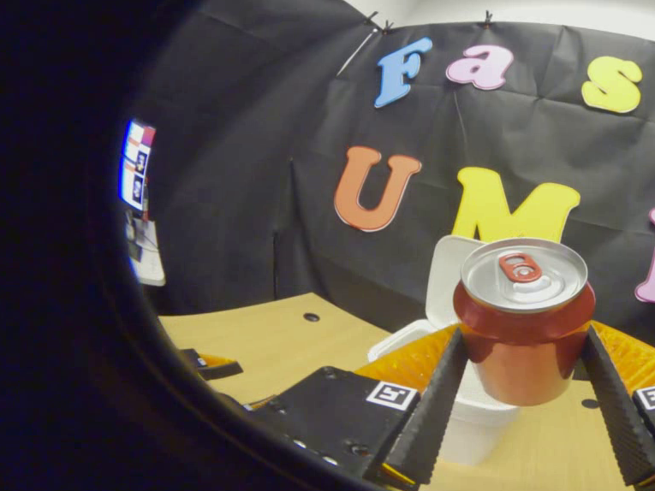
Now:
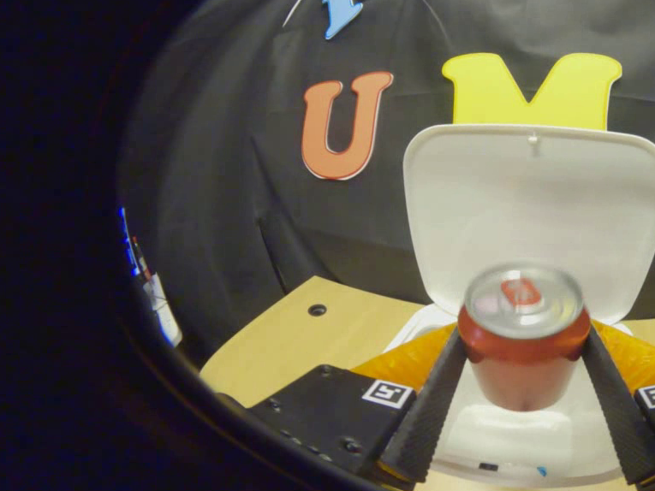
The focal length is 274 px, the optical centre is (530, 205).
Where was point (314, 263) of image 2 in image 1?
[314, 284]
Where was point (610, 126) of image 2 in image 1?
[563, 240]
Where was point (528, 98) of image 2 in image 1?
[511, 211]
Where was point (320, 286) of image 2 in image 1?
[316, 301]
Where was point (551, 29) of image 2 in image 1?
[539, 158]
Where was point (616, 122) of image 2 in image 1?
[567, 238]
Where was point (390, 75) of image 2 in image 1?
[419, 164]
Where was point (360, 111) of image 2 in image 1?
[391, 184]
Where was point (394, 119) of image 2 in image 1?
[415, 200]
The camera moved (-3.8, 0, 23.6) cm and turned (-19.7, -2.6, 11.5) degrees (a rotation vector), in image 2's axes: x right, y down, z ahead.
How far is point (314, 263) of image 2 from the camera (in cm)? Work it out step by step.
In image 1: (314, 284)
Lens distortion: too large to triangulate
Depth ≈ 63.2 cm
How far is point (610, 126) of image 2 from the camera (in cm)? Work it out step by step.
In image 1: (563, 240)
Lens distortion: too large to triangulate
Depth ≈ 47.5 cm
